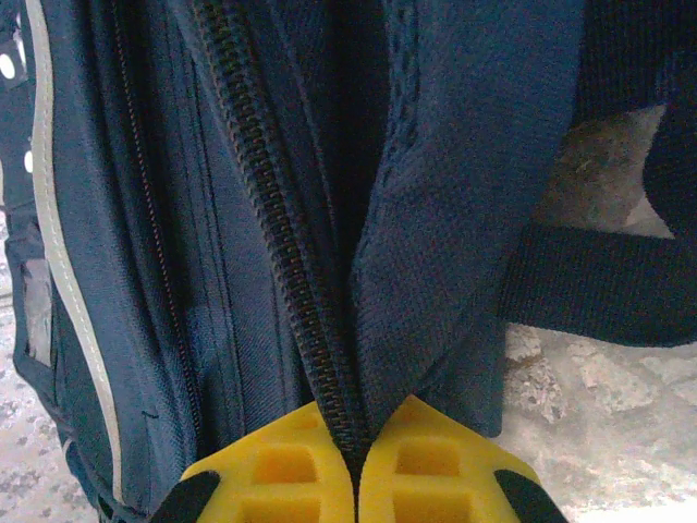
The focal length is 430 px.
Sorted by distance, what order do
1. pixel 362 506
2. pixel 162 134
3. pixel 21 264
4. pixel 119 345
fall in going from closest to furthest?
pixel 362 506 < pixel 162 134 < pixel 119 345 < pixel 21 264

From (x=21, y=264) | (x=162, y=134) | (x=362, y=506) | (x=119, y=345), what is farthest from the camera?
(x=21, y=264)

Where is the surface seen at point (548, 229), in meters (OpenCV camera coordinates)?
(0.048, -0.008, 0.102)

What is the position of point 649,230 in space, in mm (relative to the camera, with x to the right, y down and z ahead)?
(66, -7, 92)

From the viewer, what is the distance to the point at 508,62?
68 mm

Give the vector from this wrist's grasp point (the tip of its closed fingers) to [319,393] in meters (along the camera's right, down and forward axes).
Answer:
(-0.006, -0.012, -0.018)

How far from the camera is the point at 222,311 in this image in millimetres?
116

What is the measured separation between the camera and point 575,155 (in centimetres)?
9.9

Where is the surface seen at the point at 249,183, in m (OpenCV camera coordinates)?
(-0.016, -0.013, 0.069)

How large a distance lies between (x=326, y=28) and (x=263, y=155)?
26 millimetres

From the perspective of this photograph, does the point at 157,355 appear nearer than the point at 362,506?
No

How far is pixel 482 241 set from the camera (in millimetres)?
77

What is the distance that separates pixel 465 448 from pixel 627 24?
0.283ft

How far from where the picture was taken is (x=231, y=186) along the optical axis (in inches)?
4.17

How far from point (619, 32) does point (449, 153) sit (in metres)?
0.050

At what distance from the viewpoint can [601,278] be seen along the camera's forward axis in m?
0.096

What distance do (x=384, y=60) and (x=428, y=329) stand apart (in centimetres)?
5.2

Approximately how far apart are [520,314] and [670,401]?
37mm

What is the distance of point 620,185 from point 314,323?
7.5 centimetres

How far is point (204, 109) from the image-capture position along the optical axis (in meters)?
0.102

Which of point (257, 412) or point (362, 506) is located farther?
point (257, 412)

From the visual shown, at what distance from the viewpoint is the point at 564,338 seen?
11.1 cm

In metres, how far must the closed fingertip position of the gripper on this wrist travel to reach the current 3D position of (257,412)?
0.040

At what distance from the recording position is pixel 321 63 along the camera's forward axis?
0.074 m

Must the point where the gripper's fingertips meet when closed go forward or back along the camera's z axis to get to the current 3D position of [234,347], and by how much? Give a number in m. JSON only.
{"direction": "forward", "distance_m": 0.025}

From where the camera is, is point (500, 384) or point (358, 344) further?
point (500, 384)

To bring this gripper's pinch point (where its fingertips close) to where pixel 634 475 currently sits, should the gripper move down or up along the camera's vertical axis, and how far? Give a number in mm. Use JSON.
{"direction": "down", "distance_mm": 18}
